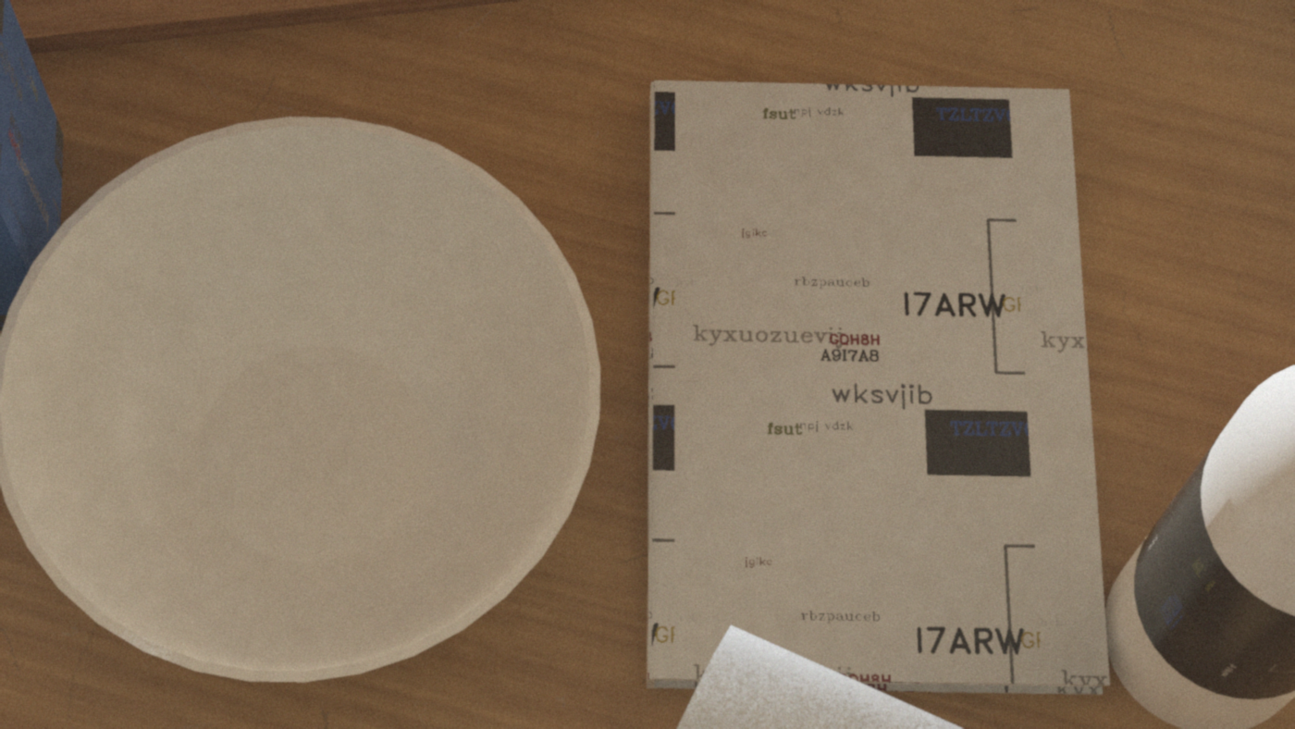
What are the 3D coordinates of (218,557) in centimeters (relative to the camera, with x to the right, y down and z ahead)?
(-12.4, 5.6, 70.1)

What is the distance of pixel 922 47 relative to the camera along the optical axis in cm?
77.9

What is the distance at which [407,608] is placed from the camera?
2.242ft

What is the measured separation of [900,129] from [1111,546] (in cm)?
14.5

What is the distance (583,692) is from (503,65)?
0.676ft

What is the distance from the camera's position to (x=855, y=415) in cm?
71.9

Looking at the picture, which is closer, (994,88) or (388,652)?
(388,652)

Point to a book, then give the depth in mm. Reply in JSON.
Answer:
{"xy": [870, 387], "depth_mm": 722}

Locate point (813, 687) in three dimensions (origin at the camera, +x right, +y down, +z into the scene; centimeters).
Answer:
(3.4, 6.6, 49.5)

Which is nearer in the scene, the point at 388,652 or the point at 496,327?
the point at 388,652

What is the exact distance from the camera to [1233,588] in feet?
1.964

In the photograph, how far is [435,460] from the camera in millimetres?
716

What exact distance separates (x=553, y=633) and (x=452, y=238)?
119 millimetres

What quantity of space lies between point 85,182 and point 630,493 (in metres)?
0.196

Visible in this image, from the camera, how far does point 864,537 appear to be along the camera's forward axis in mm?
704

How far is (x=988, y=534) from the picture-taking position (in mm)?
706

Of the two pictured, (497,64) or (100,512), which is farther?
(497,64)

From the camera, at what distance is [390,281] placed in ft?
2.383
